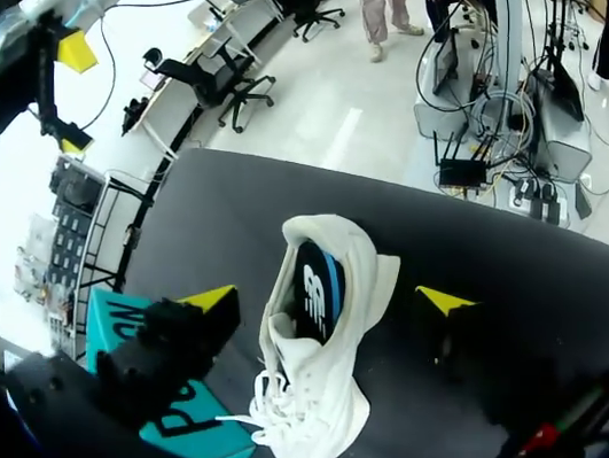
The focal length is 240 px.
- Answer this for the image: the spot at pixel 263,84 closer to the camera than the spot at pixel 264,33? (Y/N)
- Y
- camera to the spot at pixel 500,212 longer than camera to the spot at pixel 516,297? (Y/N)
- Y
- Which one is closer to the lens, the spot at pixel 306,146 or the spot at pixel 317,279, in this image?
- the spot at pixel 317,279
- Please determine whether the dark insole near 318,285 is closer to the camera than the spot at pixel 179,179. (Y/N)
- Y
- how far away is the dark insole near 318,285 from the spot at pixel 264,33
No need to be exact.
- about 400 centimeters
